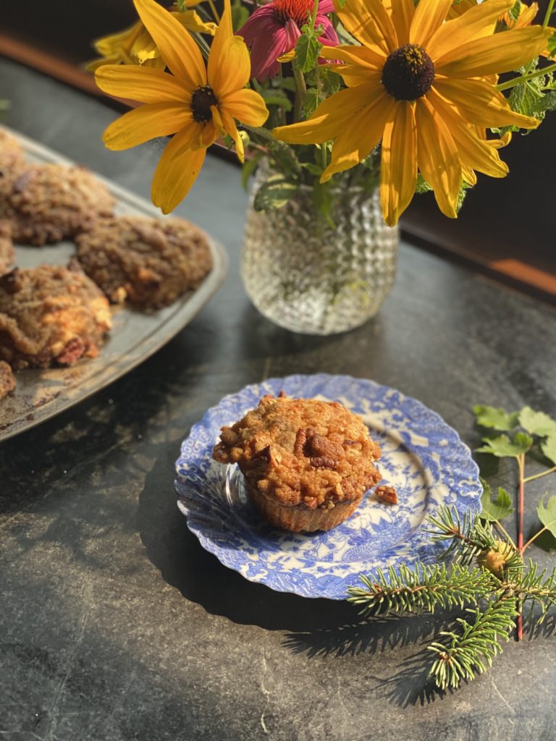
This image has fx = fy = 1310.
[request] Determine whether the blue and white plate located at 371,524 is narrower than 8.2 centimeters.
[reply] no
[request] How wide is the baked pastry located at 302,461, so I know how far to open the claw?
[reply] 8.1 centimeters
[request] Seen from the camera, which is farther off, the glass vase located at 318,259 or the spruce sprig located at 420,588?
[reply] the glass vase
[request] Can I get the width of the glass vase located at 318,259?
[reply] 9.6 centimeters
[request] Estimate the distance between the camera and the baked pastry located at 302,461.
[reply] 64.7 centimeters
